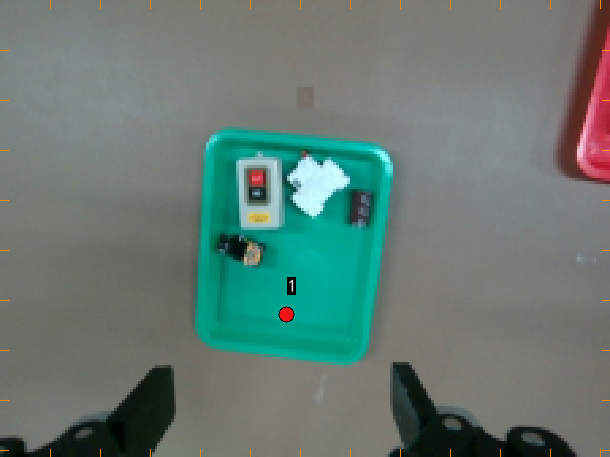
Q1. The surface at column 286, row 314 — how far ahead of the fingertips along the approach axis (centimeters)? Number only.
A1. 41

